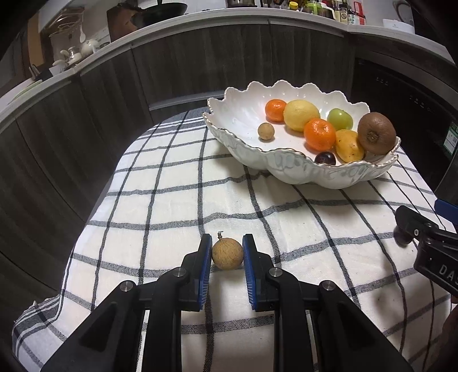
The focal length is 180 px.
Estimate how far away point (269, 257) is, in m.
0.09
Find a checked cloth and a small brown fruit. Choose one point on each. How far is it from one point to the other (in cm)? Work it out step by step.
Checked cloth: at (179, 186), depth ~ 21.6 cm
Small brown fruit: at (226, 251), depth ~ 11.0 cm
Offset across the image ~ 7.6 cm
Depth offset = 21.6 - 11.0 = 10.6 cm
Total distance = sqrt(offset across the image**2 + depth offset**2) = sqrt(7.6**2 + 10.6**2) = 13.0 cm
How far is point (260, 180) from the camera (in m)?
0.21
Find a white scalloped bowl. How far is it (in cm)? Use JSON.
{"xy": [234, 119], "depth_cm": 27.0}
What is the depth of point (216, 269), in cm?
14.0
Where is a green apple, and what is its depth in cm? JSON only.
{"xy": [341, 120], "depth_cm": 22.2}
